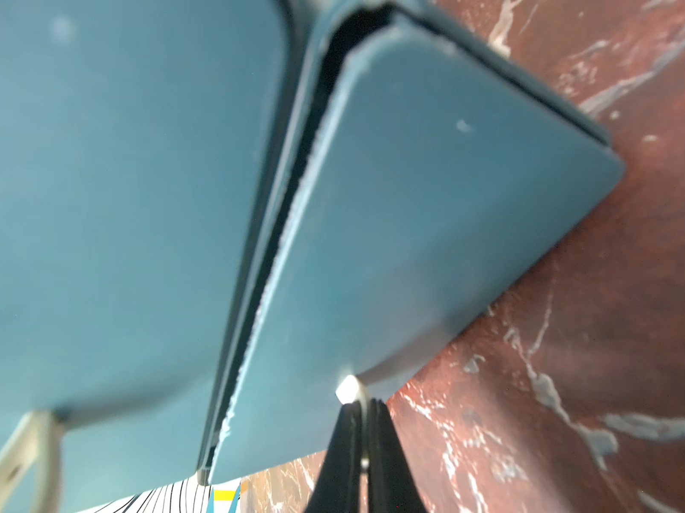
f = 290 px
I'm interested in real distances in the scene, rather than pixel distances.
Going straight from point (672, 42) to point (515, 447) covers 10 centimetres.
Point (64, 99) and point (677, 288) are 11 centimetres apart.
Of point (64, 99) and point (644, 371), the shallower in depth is point (64, 99).
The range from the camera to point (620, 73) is 7 centimetres.
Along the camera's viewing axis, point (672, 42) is 6 centimetres out.
